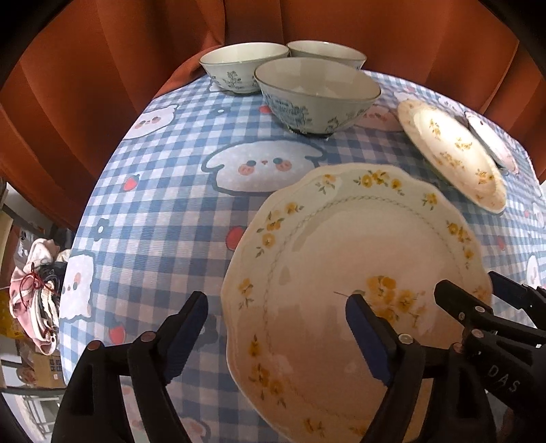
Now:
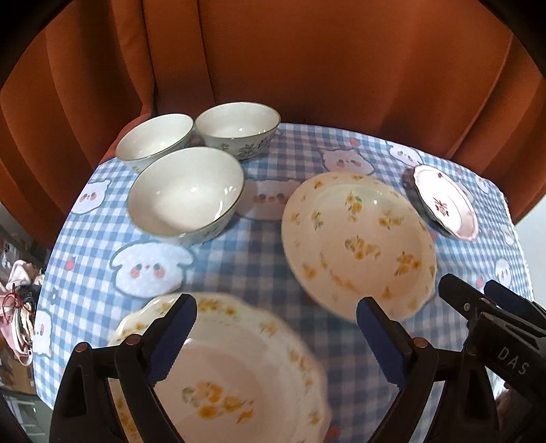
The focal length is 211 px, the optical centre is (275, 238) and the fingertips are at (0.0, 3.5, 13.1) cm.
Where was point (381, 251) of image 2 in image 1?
[464, 165]
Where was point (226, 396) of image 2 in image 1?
[399, 291]
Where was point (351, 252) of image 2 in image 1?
[446, 161]
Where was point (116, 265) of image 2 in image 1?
[215, 166]
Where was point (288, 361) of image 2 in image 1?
[447, 234]
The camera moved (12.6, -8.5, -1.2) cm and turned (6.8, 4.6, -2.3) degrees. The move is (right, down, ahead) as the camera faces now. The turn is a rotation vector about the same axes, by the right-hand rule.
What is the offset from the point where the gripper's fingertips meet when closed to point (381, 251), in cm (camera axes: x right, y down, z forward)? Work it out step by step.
Match in image 1: (464, 165)
Lens distortion: too large to triangulate
Depth ~ 24.1 cm
Right of the camera ~ 13.4 cm
Down from the camera ~ 1.6 cm
Offset = (right, down, depth) - fingertips = (13.4, 1.6, 24.1) - (0.0, 3.5, 13.1) = (13.4, -1.9, 11.0) cm
Between the fingers? no
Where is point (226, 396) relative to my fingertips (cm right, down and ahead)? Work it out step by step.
Match in image 1: (399, 291)
Lens distortion: too large to triangulate
Depth ~ 14.8 cm
Right of the camera ~ -4.5 cm
Down from the camera ~ 14.4 cm
Offset = (right, down, depth) - fingertips = (-4.5, 14.4, 14.8) - (0.0, 3.5, 13.1) = (-4.5, 10.9, 1.7) cm
Between the fingers? no
